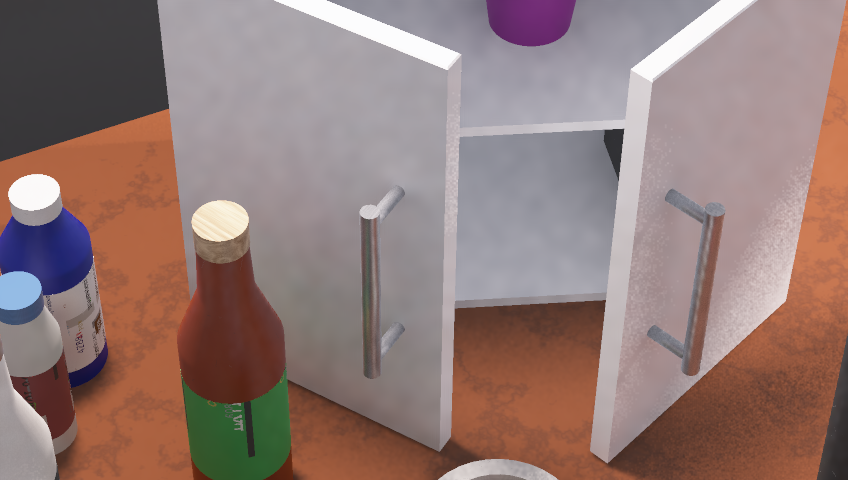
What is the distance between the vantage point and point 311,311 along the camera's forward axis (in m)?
1.256

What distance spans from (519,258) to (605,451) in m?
0.172

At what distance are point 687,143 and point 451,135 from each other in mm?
130

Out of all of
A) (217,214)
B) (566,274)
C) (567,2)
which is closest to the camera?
(217,214)

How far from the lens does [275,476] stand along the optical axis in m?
1.226

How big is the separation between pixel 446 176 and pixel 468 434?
0.794ft

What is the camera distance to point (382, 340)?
1.206m

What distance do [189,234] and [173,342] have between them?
0.332 ft

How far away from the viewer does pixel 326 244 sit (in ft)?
3.950

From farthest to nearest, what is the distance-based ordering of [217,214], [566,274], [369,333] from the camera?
[566,274], [369,333], [217,214]

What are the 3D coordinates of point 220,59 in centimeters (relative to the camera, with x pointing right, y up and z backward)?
(-11.2, 9.9, -114.5)

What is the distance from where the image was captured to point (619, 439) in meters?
1.270

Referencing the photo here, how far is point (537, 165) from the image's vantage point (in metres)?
1.448

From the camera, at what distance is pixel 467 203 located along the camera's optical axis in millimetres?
1422

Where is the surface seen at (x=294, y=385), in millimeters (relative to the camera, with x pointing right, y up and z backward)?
(-82, -92, -1320)

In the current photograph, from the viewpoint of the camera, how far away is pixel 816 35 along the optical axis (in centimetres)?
117.6

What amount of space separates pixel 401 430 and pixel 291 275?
12.5 cm

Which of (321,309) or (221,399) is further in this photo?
(321,309)

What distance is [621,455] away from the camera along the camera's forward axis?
1284mm

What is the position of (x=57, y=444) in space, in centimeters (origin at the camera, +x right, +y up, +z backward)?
(-22.4, -12.5, -127.6)

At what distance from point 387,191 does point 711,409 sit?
0.293 meters

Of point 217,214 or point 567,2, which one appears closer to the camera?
point 217,214
